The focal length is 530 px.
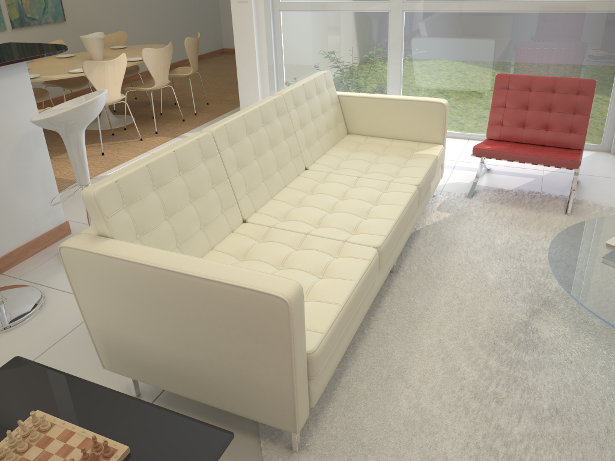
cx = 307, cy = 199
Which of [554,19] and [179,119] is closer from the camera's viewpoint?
[554,19]

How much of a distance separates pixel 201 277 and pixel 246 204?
106cm

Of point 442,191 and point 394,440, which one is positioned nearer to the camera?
point 394,440

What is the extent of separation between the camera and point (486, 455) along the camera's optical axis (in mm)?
1932

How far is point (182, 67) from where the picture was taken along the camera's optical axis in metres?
6.68

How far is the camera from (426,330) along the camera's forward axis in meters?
2.58

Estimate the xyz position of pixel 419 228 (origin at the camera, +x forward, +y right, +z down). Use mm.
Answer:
(3542, 746, 199)

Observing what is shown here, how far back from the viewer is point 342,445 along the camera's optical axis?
1991 millimetres

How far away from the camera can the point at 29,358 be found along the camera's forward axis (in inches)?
99.0

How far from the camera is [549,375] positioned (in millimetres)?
2284

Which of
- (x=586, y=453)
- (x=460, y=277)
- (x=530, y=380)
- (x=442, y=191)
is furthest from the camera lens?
(x=442, y=191)

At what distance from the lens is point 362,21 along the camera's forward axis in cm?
519

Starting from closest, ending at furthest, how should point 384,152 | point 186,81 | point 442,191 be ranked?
1. point 384,152
2. point 442,191
3. point 186,81

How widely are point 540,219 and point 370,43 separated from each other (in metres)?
2.54

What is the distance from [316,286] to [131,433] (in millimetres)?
907

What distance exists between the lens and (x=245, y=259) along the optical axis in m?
2.44

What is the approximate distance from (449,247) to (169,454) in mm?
2248

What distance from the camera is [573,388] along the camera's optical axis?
2210mm

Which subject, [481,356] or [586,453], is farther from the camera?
[481,356]

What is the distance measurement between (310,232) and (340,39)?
128 inches

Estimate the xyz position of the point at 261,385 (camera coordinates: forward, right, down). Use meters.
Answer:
(1.83, -0.16, 0.64)

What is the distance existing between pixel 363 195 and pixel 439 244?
2.25 feet

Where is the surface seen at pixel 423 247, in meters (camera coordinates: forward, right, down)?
(3.32, 0.72, 0.30)
